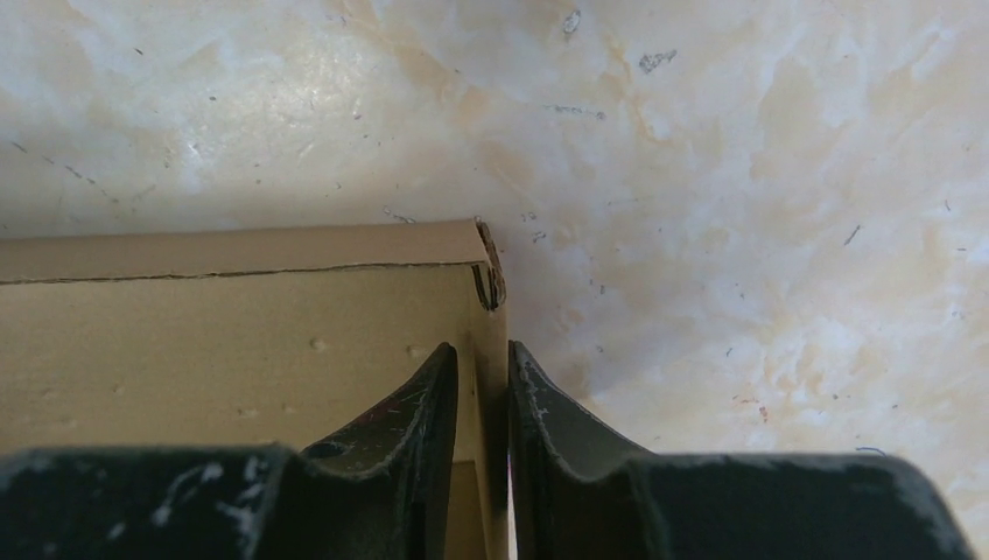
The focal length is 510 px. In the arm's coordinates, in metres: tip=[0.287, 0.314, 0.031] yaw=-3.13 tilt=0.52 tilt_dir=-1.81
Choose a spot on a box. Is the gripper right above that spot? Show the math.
Box: pixel (201, 338)
Where the gripper would land: (481, 352)
Offset right in the picture ≈ -0.082 m
Offset up in the picture ≈ 0.004 m
Picture right, in the arm's axes = (cos(yaw), sin(yaw)) = (cos(-3.13), sin(-3.13)) = (-1.000, -0.012)
Picture up, in the arm's axes = (-sin(yaw), cos(yaw)) = (0.012, -1.000)
Move = offset right × picture right + offset up × picture up = -0.082 × (-1.000, -0.012) + 0.004 × (0.012, -1.000) = (0.082, -0.003) m
Goal = tip + move = (0.287, 0.314) + (0.082, -0.003) = (0.369, 0.311) m
Length of the move = √(0.082² + (-0.003)²) = 0.082 m
Lined up (within 0.02 m)? 0.082 ≥ 0.02, so no
